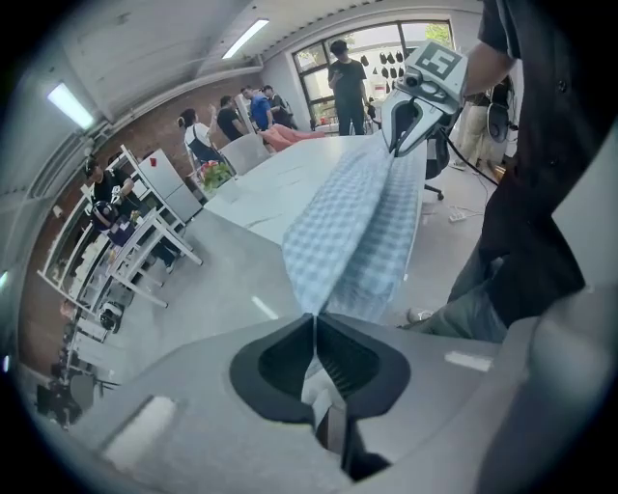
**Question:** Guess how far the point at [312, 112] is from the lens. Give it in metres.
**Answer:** 3.26m

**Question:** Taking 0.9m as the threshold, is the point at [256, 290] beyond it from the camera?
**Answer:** yep

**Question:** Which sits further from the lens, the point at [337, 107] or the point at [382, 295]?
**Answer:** the point at [337, 107]

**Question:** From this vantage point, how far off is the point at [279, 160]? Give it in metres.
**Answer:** 0.62m

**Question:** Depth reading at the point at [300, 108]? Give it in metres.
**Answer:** 3.10m

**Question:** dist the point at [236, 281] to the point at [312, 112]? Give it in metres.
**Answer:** 4.51m

